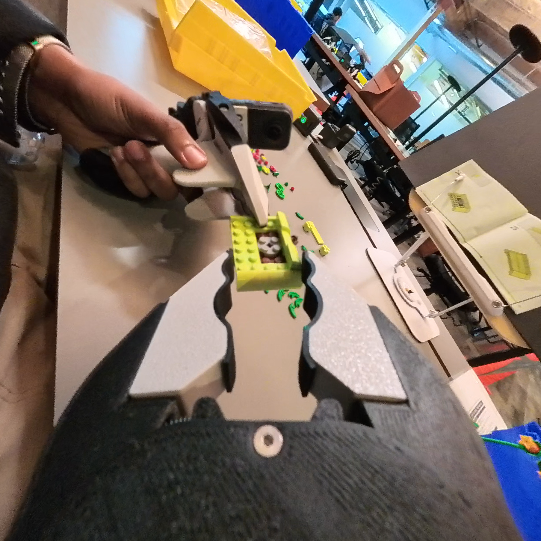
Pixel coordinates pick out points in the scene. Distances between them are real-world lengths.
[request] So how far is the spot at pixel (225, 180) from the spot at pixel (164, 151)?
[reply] Approx. 7.3 centimeters.
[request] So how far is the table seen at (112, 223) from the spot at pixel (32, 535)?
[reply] Approx. 20.8 centimeters.
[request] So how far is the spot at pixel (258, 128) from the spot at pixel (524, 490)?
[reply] Approx. 44.8 centimeters.
